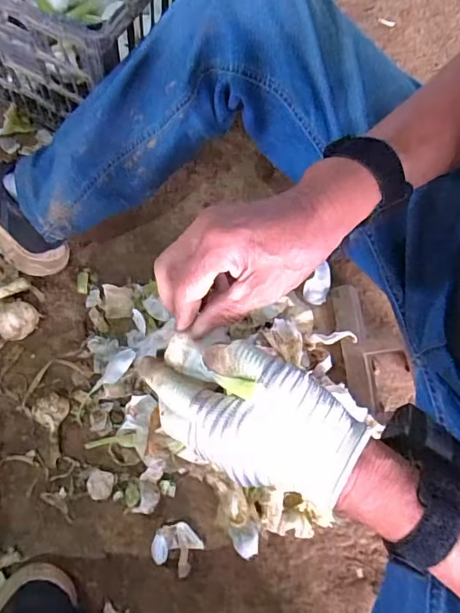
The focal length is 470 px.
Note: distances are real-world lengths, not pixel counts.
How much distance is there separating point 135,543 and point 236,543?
12.3 cm

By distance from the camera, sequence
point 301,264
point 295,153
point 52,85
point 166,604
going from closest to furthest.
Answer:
point 301,264 → point 295,153 → point 166,604 → point 52,85

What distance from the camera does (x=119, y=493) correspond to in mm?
583

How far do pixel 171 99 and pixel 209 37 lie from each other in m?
0.078

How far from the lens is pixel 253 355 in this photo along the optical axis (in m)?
0.311

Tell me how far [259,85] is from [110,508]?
20.28 inches

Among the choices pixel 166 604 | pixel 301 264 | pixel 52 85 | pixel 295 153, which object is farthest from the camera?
pixel 52 85

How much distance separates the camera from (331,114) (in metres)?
0.446

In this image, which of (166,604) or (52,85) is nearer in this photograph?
(166,604)

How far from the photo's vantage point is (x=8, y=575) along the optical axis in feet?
1.783

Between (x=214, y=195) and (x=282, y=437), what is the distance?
0.509m

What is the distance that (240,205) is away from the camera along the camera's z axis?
1.056ft

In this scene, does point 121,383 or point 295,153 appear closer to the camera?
point 295,153

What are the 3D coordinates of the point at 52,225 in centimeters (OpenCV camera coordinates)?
(-22.5, -10.2, 56.2)

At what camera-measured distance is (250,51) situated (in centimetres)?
44.5

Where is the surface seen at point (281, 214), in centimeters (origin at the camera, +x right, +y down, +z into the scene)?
(3.2, -6.3, 31.4)

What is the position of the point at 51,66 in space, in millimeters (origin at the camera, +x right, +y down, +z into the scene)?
(-238, -316, 579)

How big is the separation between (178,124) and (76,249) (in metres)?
0.287

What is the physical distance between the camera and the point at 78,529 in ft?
1.865

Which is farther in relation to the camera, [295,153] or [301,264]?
[295,153]

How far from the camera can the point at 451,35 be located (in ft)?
2.937

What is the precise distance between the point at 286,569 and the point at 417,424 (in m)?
0.349

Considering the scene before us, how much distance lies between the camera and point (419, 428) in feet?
1.116
